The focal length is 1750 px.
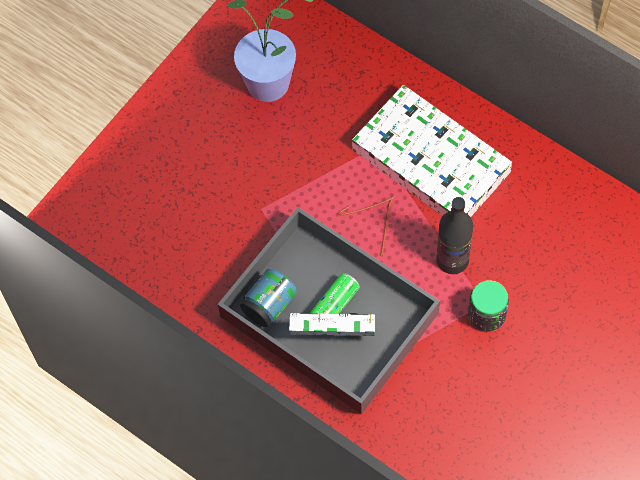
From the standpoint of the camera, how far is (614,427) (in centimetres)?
386.5

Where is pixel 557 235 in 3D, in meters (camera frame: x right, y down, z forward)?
(0.552, -0.010, 4.061)

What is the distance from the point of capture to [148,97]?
13.923ft

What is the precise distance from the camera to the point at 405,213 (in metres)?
4.09

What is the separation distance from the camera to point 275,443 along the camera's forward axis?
3696 millimetres

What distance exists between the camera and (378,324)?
397.8 cm

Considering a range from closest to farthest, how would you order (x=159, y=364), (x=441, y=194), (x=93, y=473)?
1. (x=159, y=364)
2. (x=441, y=194)
3. (x=93, y=473)

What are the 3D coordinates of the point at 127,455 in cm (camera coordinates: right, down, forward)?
(-50.9, 57.0, 462.3)

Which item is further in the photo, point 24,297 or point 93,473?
point 93,473

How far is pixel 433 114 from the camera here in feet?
13.58

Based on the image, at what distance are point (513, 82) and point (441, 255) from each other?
1.503ft

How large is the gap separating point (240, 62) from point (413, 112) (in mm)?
426

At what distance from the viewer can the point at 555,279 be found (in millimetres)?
4015

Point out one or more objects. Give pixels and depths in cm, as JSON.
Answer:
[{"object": "box", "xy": [430, 153], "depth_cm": 409.7}]

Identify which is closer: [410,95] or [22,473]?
[410,95]

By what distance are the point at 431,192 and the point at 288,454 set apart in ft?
2.43

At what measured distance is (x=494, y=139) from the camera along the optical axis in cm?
416.9

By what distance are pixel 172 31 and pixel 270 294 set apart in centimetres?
147.6
